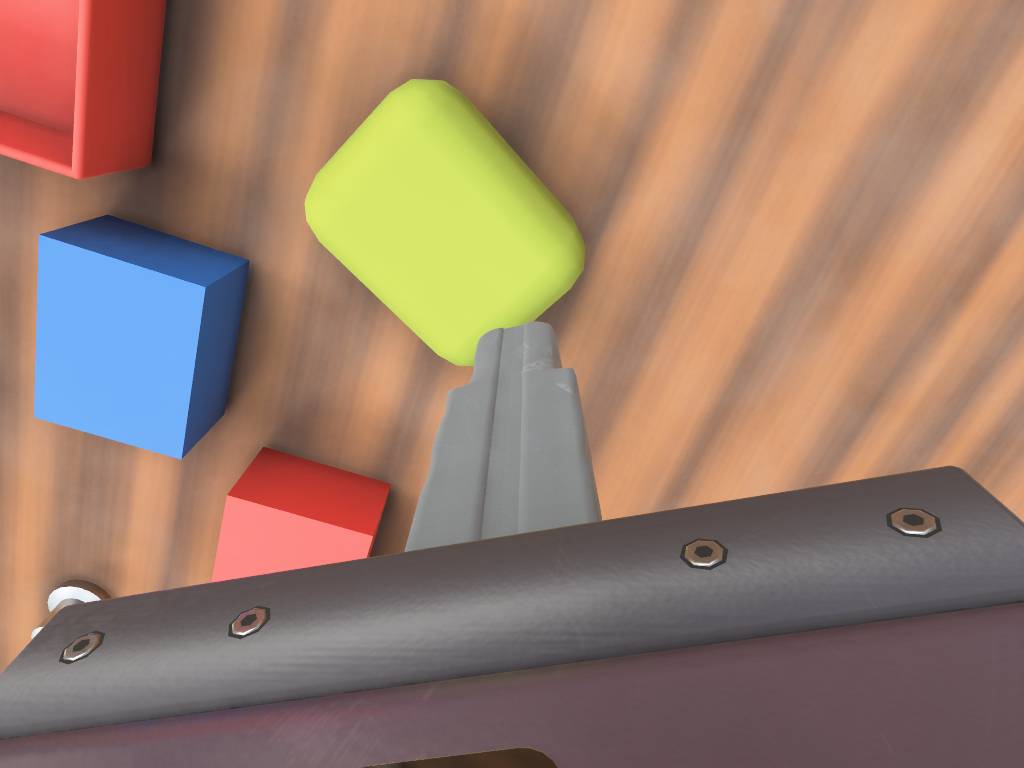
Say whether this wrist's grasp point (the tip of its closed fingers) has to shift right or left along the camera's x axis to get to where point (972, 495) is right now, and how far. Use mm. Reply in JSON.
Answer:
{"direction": "right", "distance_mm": 44}

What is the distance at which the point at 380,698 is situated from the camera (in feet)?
0.19

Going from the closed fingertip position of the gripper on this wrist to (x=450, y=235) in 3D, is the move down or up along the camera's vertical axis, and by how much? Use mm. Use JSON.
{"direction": "up", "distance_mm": 49}

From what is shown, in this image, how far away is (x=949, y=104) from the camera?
26.5cm

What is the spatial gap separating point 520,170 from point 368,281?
7.2 centimetres

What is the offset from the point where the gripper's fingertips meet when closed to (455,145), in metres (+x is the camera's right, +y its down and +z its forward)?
(-0.023, -0.078, 0.040)

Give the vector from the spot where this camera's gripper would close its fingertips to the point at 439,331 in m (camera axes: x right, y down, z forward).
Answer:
(-0.032, -0.015, 0.069)

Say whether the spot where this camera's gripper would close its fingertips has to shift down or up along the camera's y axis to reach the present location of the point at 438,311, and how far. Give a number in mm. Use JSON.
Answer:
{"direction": "up", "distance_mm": 22}

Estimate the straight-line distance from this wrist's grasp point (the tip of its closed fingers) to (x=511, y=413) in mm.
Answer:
56

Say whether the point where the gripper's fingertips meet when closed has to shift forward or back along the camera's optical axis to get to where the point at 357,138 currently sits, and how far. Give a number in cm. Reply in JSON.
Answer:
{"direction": "forward", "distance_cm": 4.6}

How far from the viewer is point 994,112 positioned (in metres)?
0.27

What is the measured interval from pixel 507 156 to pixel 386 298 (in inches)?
2.80

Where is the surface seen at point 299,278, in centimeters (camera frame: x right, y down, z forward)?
(-10.0, -5.0, 30.2)

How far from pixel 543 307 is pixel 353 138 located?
94mm

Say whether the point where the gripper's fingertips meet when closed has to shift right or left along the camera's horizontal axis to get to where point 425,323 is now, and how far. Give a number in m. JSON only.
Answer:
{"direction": "left", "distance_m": 0.037}

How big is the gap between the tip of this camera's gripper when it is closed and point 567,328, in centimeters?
12.7

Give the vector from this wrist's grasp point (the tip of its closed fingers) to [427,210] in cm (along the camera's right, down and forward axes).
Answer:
(-3.4, -5.7, 4.8)

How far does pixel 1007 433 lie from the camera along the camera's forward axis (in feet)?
1.07

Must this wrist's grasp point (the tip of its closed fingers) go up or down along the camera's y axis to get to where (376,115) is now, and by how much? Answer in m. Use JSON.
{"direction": "up", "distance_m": 0.090}

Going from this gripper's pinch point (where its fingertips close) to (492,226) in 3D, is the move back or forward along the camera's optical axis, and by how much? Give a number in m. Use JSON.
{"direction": "forward", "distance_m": 0.050}
